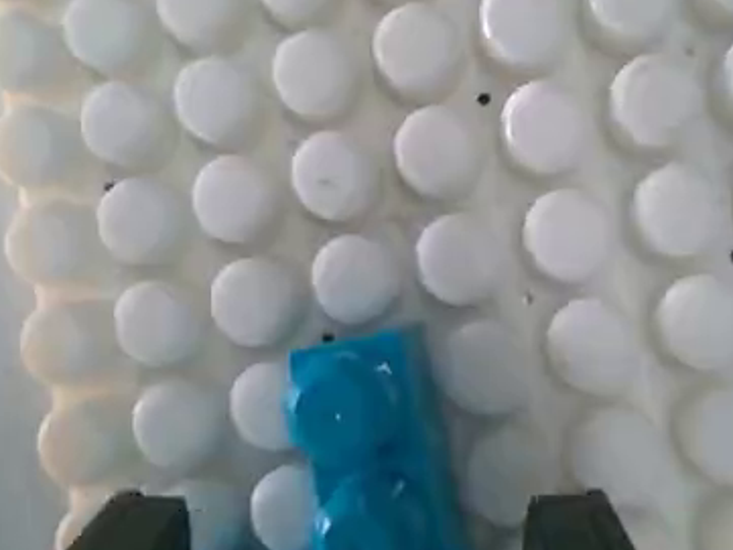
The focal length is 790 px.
depth from camera for the spot at pixel 465,264
Use inches.
8.8 inches.
The spot at pixel 707,295 vs the spot at pixel 161,80: is the first one nearer the camera?
Yes.
the depth at the spot at pixel 141,321 in inches?
9.5 inches.
